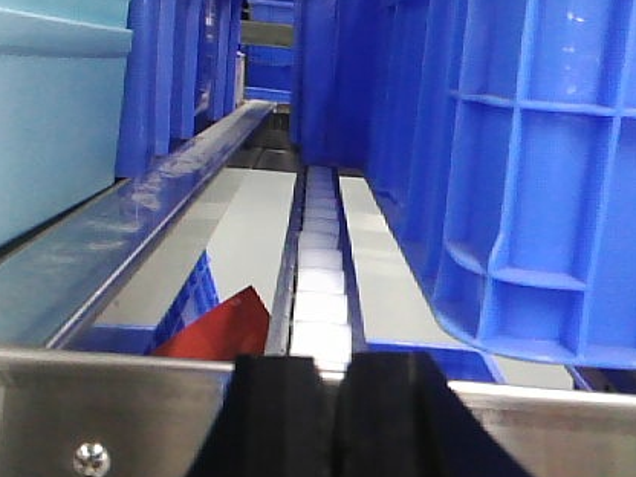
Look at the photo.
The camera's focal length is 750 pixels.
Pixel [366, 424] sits 9.4 cm from the camera.
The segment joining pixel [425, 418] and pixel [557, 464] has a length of 11.5 cm.
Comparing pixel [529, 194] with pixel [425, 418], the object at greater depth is pixel [529, 194].
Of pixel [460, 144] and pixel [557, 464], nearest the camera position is pixel [557, 464].
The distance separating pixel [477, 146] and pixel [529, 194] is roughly 3.3 cm.
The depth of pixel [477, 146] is 26.7 cm.
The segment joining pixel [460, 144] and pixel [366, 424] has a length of 19.1 cm.
